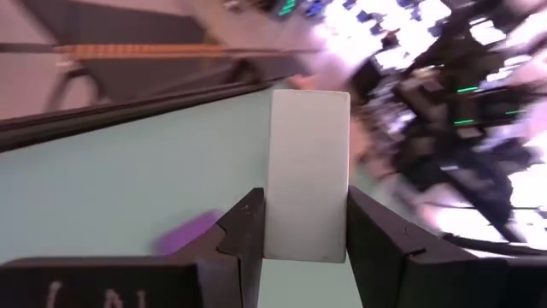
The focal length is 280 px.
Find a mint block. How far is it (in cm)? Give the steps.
Position in the image: (308, 174)
Edge pixels: (303, 260), (310, 91)
Size in the image = sqrt((310 - 303)^2 + (260 - 91)^2) = 169 px
True size ≈ 6.2 cm
Depth = focal length * true size / size in the image = 280 * 6.2 / 169 = 10.3 cm
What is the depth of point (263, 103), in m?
0.576
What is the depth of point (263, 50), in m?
3.223
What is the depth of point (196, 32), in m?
2.485
